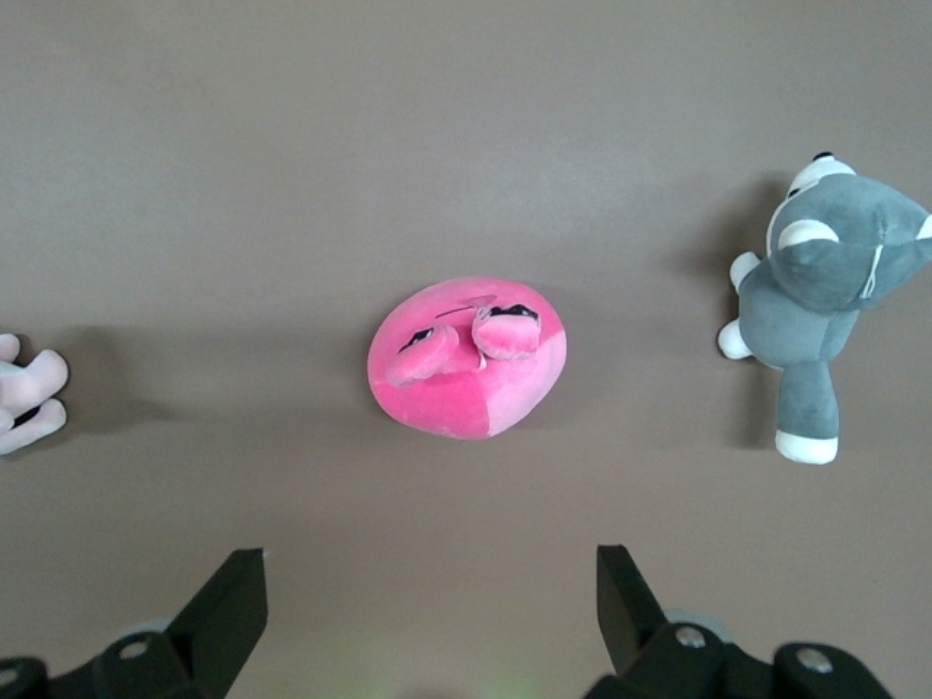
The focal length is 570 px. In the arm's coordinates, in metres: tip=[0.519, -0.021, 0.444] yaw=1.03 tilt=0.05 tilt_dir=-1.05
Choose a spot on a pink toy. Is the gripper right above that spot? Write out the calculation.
Pink toy: at (468, 356)
Spot straight below the gripper: (461, 368)
Offset right in the picture ≈ 0.006 m
Offset up in the picture ≈ 0.011 m
Picture right, in the arm's axes = (cos(yaw), sin(yaw)) = (cos(1.03), sin(1.03)) = (0.515, 0.857)
Picture up, in the arm's axes = (-sin(yaw), cos(yaw)) = (-0.857, 0.515)
Move = offset right × picture right + offset up × picture up = 0.006 × (0.515, 0.857) + 0.011 × (-0.857, 0.515) = (-0.006, 0.011) m
Target = tip + move = (0.519, -0.021) + (-0.006, 0.011) = (0.513, -0.010) m
Distance to move = √((-0.006)² + 0.011²) = 0.013 m
Lined up (within 0.02 m)? 0.013 < 0.02, so yes
